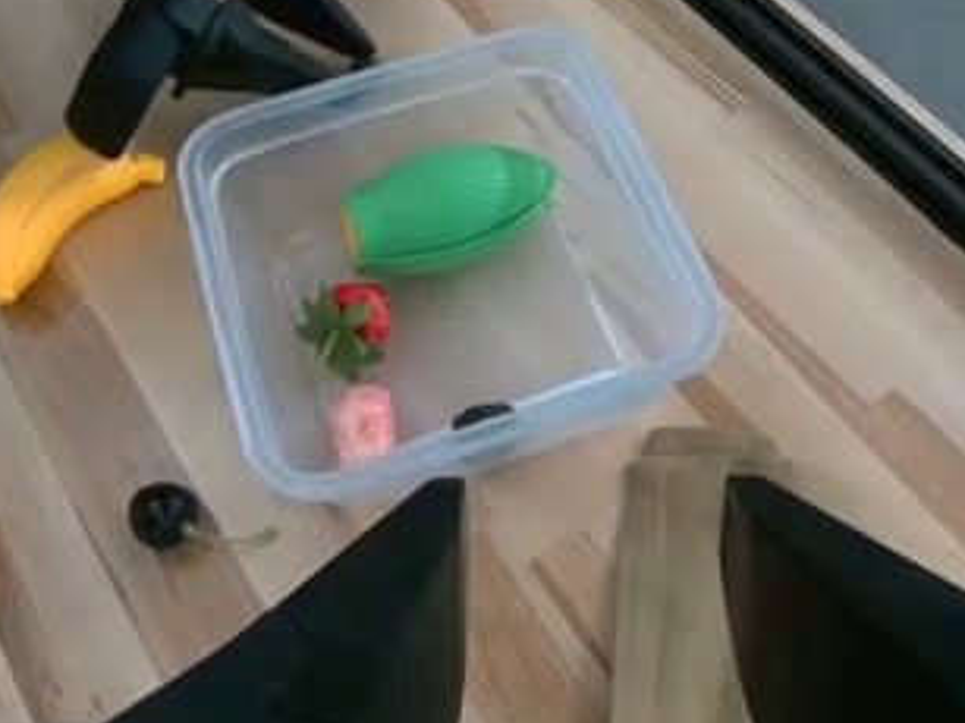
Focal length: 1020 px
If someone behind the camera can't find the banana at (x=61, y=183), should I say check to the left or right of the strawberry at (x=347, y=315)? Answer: left
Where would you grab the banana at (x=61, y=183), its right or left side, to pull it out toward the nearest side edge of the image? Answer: left
